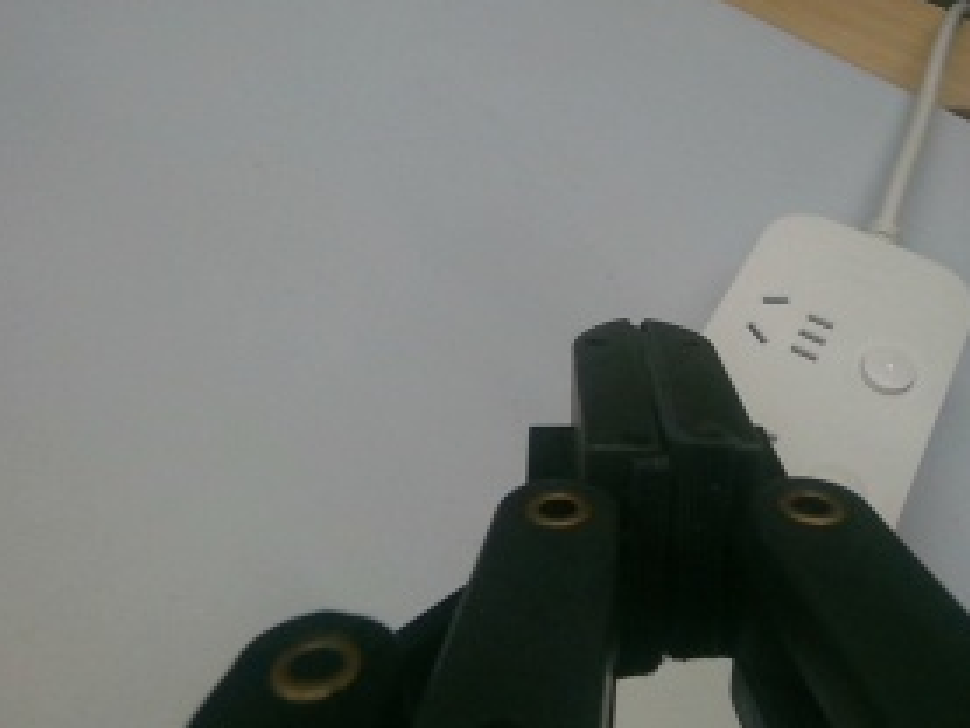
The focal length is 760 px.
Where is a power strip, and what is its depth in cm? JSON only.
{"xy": [838, 327], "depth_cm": 21.6}
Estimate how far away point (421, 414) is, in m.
0.24
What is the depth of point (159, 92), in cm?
32.8
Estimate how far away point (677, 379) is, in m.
0.09
